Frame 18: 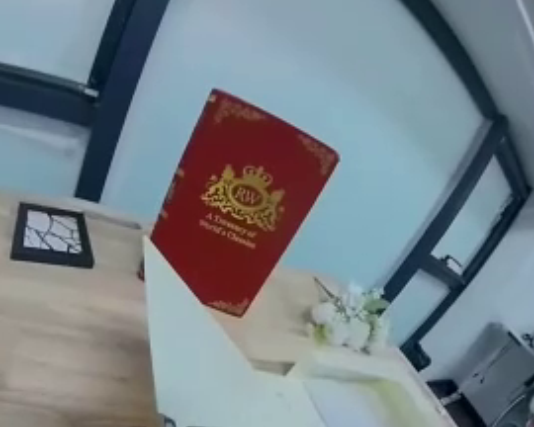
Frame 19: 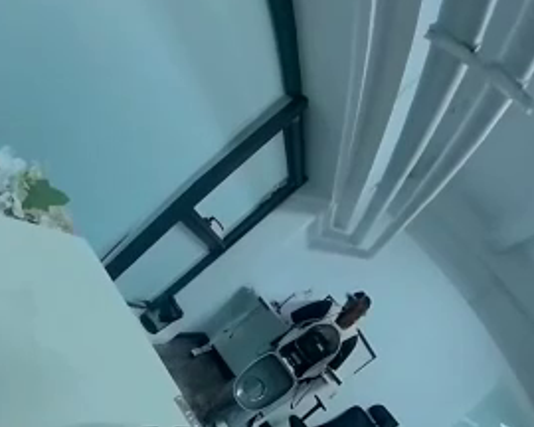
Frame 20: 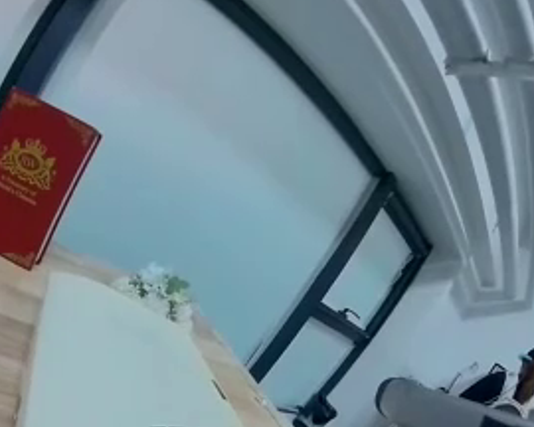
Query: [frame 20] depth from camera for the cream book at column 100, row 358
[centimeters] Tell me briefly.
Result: Looks like 22.3 cm.
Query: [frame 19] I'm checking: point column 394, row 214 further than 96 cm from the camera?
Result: Yes.
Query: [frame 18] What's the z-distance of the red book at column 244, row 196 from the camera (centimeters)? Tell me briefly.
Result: Close to 39.0 cm.
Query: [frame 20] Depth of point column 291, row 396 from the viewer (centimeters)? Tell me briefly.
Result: Looks like 203.4 cm.
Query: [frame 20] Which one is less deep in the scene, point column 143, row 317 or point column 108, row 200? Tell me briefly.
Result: Point column 143, row 317, it seems.
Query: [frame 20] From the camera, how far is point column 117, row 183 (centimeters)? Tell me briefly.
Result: I'd estimate 102.5 cm.
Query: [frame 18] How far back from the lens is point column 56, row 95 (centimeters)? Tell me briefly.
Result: The camera is 64.7 cm from point column 56, row 95.
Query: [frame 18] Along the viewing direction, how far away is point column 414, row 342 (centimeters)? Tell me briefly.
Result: The depth is 218.6 cm.
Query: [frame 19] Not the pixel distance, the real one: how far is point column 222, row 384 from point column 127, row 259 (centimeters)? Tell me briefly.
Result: About 182.5 cm, straight-line.
